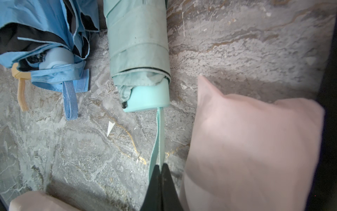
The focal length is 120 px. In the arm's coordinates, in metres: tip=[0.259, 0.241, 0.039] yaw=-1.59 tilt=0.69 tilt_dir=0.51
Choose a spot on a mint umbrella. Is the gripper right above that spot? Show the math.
Mint umbrella: pixel (140, 54)
Where the gripper would land: (173, 160)
Error right in the picture ~ -0.013 m
Error up in the picture ~ 0.086 m
Picture right, in the arm's axes = (cos(yaw), sin(yaw)) = (cos(-1.59), sin(-1.59)) = (-0.019, -1.000)
Picture up, in the arm's axes = (-sin(yaw), cos(yaw)) = (1.000, -0.019)
Move = error right * picture right + error up * picture up = -0.013 * (-0.019, -1.000) + 0.086 * (1.000, -0.019) = (0.086, 0.011) m
New position = tip + move = (0.259, 0.241) + (0.086, 0.011) = (0.345, 0.252) m
Distance to move = sqrt(0.086**2 + 0.011**2) = 0.087 m
Lined up (within 0.02 m)? 0.087 >= 0.02, so no
